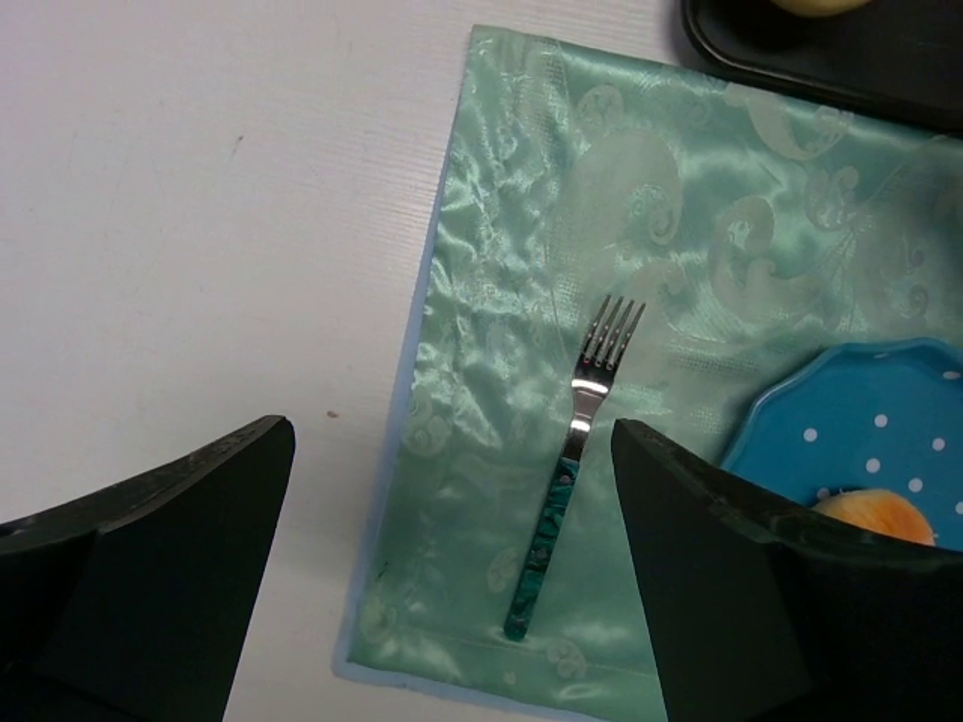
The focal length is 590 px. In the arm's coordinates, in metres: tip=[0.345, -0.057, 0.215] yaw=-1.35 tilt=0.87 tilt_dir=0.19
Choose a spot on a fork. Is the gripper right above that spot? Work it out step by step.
Fork: pixel (574, 453)
Where the gripper would land: (451, 390)
Error right in the image ~ 0.072 m
Error up in the image ~ -0.038 m
Image right, in the arm's axes = (cos(yaw), sin(yaw)) = (cos(-1.35), sin(-1.35)) = (0.219, -0.976)
Image up, in the arm's axes = (-sin(yaw), cos(yaw)) = (0.976, 0.219)
Move = error right * image right + error up * image up = 0.072 * (0.219, -0.976) + (-0.038) * (0.976, 0.219) = (-0.021, -0.079) m
Target = tip + move = (0.345, -0.057) + (-0.021, -0.079) = (0.324, -0.136) m
Distance to move = sqrt((-0.021)**2 + (-0.079)**2) = 0.082 m
Lined up (within 0.02 m)? 0.082 >= 0.02, so no
